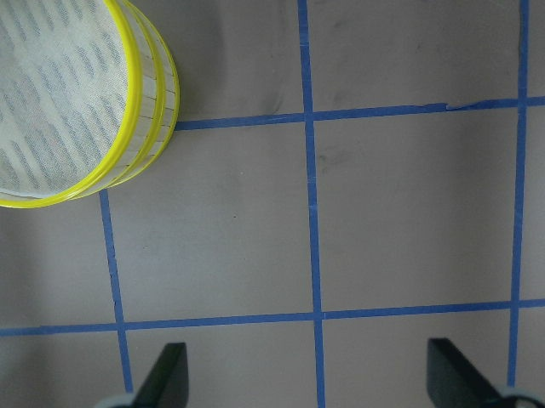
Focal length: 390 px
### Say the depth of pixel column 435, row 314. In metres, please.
0.474 m

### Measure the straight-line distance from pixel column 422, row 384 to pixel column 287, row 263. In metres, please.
0.232 m

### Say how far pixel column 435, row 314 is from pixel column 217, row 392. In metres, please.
0.288 m

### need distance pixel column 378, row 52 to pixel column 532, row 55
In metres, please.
0.167 m

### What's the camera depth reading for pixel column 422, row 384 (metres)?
0.491 m

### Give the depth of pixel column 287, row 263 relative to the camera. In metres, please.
0.467 m

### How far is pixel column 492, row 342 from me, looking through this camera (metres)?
0.479 m

